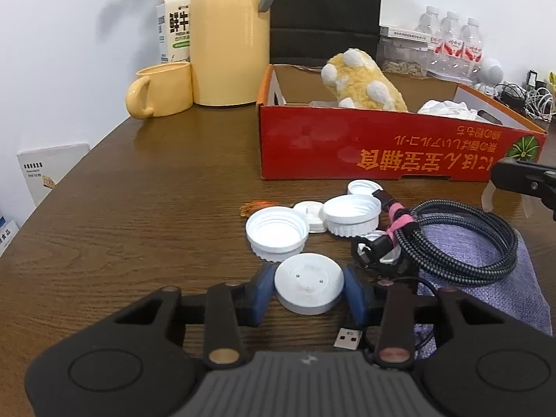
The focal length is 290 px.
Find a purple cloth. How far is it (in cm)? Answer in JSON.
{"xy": [518, 289], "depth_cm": 14.3}
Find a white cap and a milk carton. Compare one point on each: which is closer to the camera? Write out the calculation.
White cap: at (309, 286), depth ≈ 15.0 cm
Milk carton: at (175, 22), depth ≈ 42.6 cm
Comparison: 15.0 < 42.6
Closer to the camera: white cap
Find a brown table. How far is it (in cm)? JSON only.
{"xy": [136, 212], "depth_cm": 22.0}
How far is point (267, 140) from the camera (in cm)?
24.0
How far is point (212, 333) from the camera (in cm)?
6.9
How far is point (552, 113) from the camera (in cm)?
63.7
